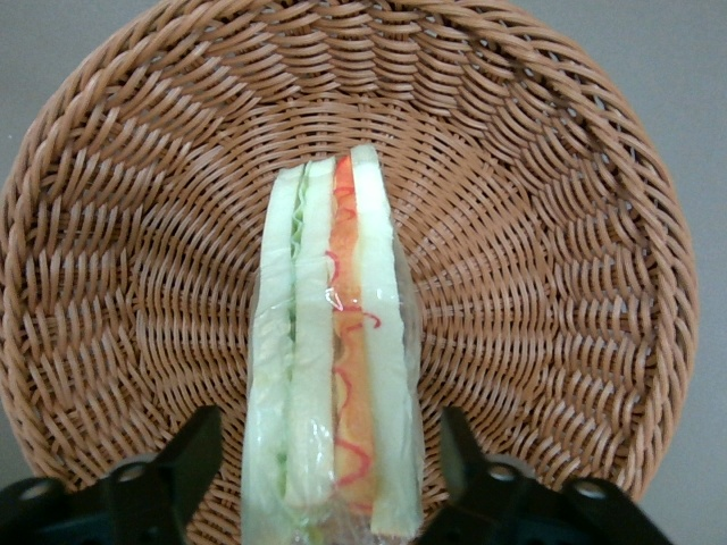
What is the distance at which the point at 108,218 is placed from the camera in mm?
208

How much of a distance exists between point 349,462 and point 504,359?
12.7 cm

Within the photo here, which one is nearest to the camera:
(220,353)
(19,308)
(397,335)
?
(397,335)

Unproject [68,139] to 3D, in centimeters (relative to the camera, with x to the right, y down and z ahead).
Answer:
(-12.0, -5.6, 17.7)

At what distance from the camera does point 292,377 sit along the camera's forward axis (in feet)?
0.426

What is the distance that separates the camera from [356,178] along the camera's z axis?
0.576 feet

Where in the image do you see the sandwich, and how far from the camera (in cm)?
[331,352], 13.4 cm

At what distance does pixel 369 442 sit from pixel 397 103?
15.5cm

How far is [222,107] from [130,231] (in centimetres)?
7.8

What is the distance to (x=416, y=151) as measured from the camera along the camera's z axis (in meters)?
0.210

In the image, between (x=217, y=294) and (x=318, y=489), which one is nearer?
(x=318, y=489)

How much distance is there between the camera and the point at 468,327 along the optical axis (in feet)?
0.722

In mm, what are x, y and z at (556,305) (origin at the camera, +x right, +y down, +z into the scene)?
(95, 14, 220)

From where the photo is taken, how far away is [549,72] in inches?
6.31

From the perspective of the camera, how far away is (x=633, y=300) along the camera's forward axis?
0.183 metres

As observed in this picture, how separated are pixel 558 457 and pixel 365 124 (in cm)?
18.2

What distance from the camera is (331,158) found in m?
0.191

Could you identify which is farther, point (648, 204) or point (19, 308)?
point (19, 308)
